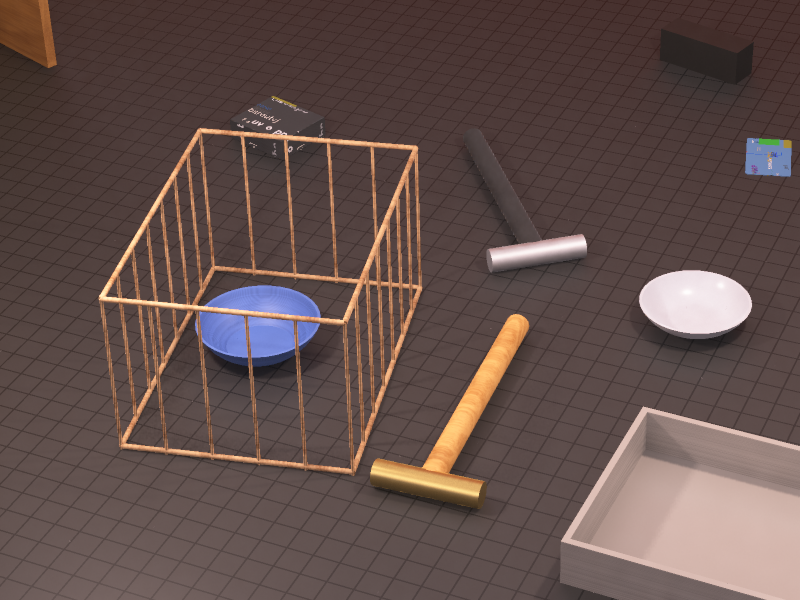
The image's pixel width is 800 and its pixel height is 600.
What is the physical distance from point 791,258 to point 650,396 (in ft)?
1.014

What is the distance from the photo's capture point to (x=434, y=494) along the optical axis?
1.942 meters

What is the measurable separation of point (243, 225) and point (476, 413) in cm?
47.3

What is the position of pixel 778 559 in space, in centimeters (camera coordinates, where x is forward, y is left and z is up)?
(186.6, -34.8, -23.8)

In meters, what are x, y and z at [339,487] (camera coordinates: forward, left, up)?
(1.975, 0.059, -0.182)

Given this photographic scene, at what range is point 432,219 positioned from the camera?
93.42 inches

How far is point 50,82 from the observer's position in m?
2.681

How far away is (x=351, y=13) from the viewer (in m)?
2.821

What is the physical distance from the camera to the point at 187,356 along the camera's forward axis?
216.3 centimetres

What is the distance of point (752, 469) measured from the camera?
195.9 centimetres

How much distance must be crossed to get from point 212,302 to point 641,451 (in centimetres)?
50.0

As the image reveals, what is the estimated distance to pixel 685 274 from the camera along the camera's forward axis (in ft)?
7.275

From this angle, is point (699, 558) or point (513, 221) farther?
point (513, 221)

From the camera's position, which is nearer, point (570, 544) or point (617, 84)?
point (570, 544)

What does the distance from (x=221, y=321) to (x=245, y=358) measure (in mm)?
100

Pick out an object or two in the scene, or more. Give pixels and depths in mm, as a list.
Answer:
- bowl [695,304]: 2206 mm

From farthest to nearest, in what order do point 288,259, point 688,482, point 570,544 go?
point 288,259
point 688,482
point 570,544

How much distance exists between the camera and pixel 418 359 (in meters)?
2.145
